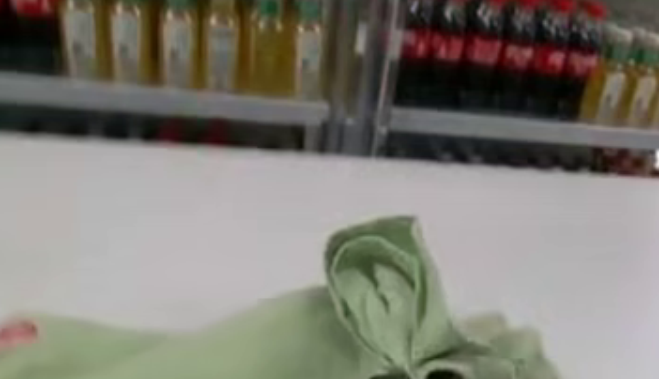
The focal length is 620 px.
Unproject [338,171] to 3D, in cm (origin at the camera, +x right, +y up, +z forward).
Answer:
(1.0, 1.7, 60.2)

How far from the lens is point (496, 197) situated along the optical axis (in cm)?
59.3

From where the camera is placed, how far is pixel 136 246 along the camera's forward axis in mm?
424

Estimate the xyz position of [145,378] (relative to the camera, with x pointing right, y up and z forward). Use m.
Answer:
(-0.082, -0.084, 0.277)

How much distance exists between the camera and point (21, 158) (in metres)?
0.53

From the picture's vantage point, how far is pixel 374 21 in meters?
1.00

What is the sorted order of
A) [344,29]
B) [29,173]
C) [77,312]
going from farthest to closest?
[344,29], [29,173], [77,312]

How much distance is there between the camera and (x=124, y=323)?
0.34 meters

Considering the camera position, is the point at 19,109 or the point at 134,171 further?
the point at 19,109

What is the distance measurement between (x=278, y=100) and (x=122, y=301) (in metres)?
0.75

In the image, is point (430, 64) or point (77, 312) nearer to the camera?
point (77, 312)

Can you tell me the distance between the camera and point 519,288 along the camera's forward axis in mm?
433

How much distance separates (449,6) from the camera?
3.663 feet

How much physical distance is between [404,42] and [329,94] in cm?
16.5

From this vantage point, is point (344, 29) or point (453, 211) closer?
point (453, 211)

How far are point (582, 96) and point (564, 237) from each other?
0.81 metres

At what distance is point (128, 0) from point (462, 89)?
1.967 feet

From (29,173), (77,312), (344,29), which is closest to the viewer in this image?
(77,312)

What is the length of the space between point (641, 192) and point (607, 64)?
2.077ft

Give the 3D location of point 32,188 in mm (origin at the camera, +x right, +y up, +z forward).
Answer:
(-222, 0, 484)

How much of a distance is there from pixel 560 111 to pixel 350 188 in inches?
32.37

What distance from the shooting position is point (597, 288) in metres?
0.45

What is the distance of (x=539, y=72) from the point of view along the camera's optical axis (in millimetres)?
1185
